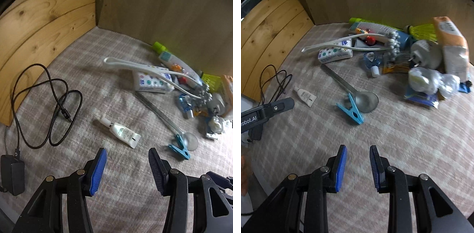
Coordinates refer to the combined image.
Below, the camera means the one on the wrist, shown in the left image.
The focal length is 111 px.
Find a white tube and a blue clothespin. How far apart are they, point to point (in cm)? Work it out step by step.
White tube: pixel (123, 133), depth ≈ 17.6 cm
Blue clothespin: pixel (180, 149), depth ≈ 19.3 cm
Offset across the image ≈ 11.5 cm
Depth offset = 19.3 − 17.6 = 1.7 cm
Total distance = √(offset across the image² + depth offset²) = √(11.5² + 1.7²) = 11.6 cm
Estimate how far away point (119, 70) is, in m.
0.212
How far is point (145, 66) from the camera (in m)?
0.190
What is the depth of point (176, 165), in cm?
18.6
